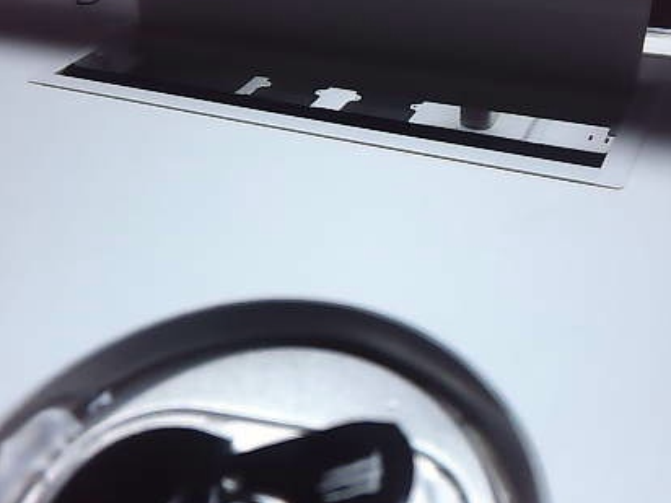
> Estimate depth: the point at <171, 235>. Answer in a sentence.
The point at <171, 235> is at a depth of 35.5 centimeters.
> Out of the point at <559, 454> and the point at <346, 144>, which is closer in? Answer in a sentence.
For the point at <559, 454> versus the point at <346, 144>, closer to the camera is the point at <559, 454>.
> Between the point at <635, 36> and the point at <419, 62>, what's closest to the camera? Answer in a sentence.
Of the point at <635, 36> and the point at <419, 62>, the shallower in depth is the point at <635, 36>.
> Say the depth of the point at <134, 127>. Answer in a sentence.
In camera coordinates, the point at <134, 127> has a depth of 44.7 centimeters.
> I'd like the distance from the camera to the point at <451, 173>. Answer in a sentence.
The point at <451, 173> lies at roughly 37.3 centimeters from the camera.
